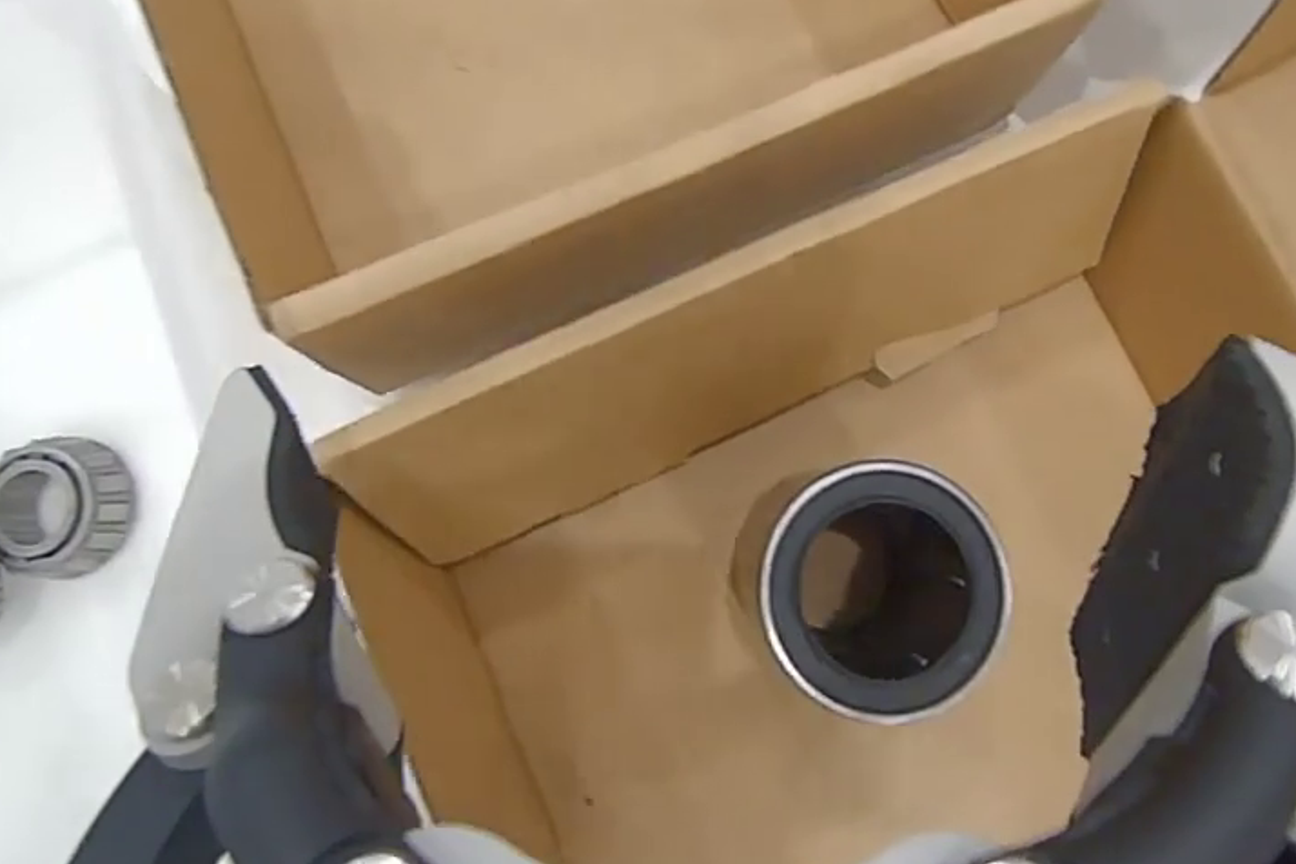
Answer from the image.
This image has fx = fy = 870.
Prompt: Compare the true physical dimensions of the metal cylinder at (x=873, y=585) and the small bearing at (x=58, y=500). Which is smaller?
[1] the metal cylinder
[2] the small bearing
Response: [2]

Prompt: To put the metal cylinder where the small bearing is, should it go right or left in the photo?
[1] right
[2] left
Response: [2]

